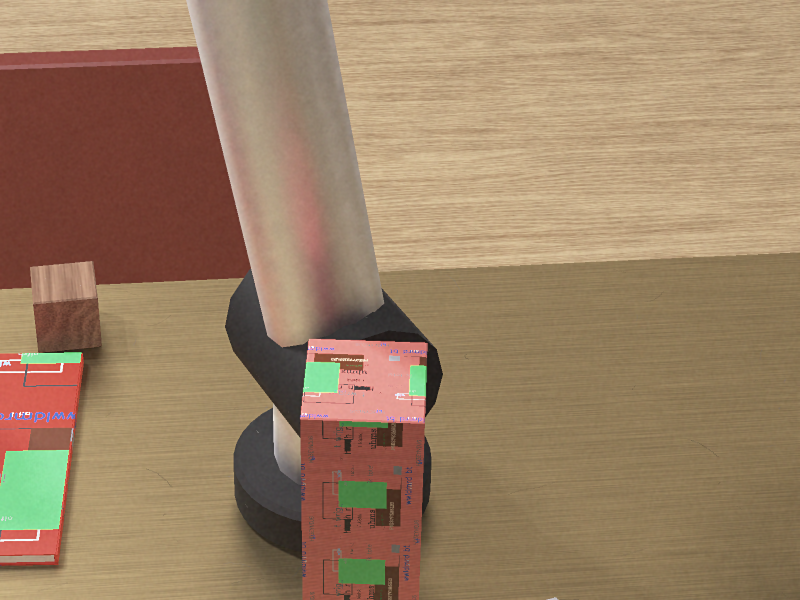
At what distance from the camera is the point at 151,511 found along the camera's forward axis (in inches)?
53.87

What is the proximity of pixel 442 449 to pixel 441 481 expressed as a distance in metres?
0.033

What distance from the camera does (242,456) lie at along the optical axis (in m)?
1.362

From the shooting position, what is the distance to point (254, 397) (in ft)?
4.810

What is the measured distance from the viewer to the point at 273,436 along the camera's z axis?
54.27 inches

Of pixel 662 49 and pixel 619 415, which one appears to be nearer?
pixel 619 415

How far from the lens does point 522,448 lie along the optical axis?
142.7 centimetres

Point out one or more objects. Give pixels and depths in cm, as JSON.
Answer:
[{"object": "box", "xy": [362, 469], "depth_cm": 115.7}]

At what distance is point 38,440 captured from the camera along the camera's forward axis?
140.9cm

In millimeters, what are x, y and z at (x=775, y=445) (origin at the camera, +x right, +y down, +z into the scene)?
(262, 102, 1435)

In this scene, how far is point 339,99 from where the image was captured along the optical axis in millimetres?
1171

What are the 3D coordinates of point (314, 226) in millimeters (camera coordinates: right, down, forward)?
(-50, -43, 1200)

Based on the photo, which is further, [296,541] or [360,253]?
[296,541]

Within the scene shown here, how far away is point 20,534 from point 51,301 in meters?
0.208

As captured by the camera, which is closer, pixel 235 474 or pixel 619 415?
pixel 235 474

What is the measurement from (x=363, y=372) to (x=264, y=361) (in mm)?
136

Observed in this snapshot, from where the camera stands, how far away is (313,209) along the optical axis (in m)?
1.192

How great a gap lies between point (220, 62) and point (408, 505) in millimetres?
272
